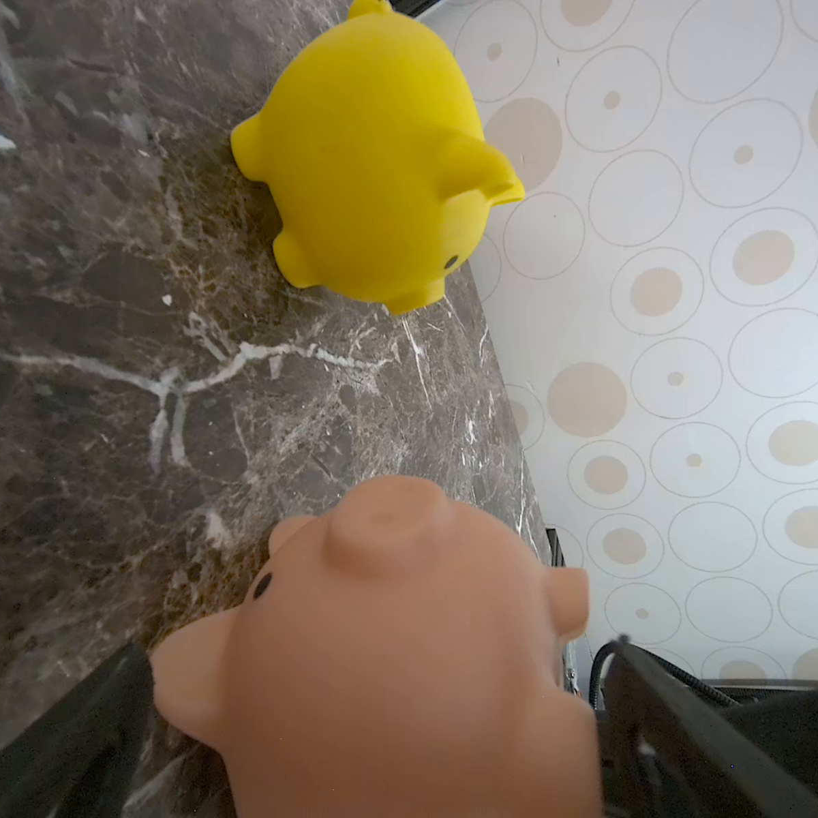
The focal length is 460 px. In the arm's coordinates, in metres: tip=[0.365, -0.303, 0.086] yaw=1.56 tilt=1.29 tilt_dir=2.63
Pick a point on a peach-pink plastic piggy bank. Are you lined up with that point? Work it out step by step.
Peach-pink plastic piggy bank: at (371, 694)
Going straight down, the gripper lands at: (376, 668)
Error right in the picture ~ -0.002 m
Error up in the picture ~ -0.004 m
Picture right, in the arm's axes = (cos(yaw), sin(yaw)) = (cos(1.56), sin(1.56)) = (0.011, 1.000)
Picture up, in the arm's axes = (-sin(yaw), cos(yaw)) = (-1.000, 0.011)
Move = error right * picture right + error up * picture up = -0.002 * (0.011, 1.000) + (-0.004) * (-1.000, 0.011) = (0.004, -0.002) m
New position = tip + move = (0.365, -0.303) + (0.004, -0.002) = (0.369, -0.305) m
Length of the move = sqrt(0.004**2 + (-0.002)**2) = 0.004 m
Lined up (within 0.02 m)? 0.004 < 0.02, so yes
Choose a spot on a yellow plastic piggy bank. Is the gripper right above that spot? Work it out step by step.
Yellow plastic piggy bank: at (376, 163)
Going straight down, the gripper lands at: (376, 668)
Error right in the picture ~ 0.003 m
Error up in the picture ~ 0.167 m
Picture right, in the arm's axes = (cos(yaw), sin(yaw)) = (cos(1.56), sin(1.56)) = (0.011, 1.000)
Picture up, in the arm's axes = (-sin(yaw), cos(yaw)) = (-1.000, 0.011)
Move = error right * picture right + error up * picture up = 0.003 * (0.011, 1.000) + 0.167 * (-1.000, 0.011) = (-0.167, 0.005) m
New position = tip + move = (0.365, -0.303) + (-0.167, 0.005) = (0.198, -0.298) m
Length of the move = sqrt((-0.167)**2 + 0.005**2) = 0.167 m
Lined up (within 0.02 m)? 0.167 >= 0.02, so no
